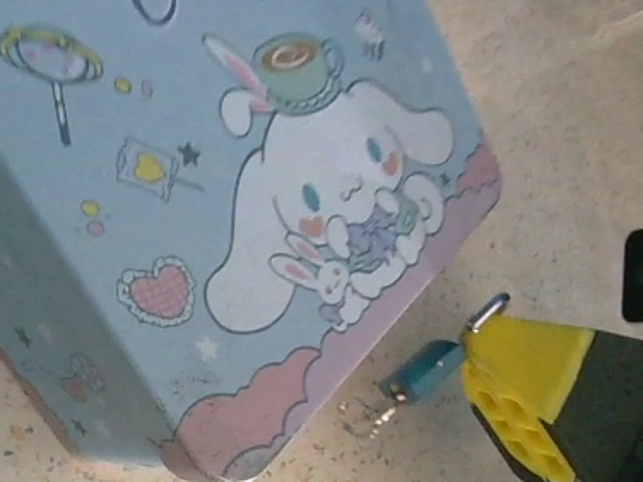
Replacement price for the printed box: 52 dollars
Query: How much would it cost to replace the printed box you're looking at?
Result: Replacing the printed box would cost 52 dollars.
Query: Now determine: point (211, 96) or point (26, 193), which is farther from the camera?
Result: Checking point (211, 96) against point (26, 193), the farther from the camera turns out to be point (211, 96).
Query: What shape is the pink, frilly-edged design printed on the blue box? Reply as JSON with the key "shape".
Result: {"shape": "heart"}
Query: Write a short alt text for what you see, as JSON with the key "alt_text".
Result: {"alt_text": "A pastel box printed with a white cartoon character, beside a small teal object with shiny metal parts on a speckled surface"}
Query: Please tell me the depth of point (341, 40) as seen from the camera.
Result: Point (341, 40) appears at a camera distance of 209 mm.
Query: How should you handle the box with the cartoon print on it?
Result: Grip it gently by its opposite sides so the printed surface doesn't get scratched.
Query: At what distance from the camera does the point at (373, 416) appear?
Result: From the lens, the point at (373, 416) is about 294 mm away.
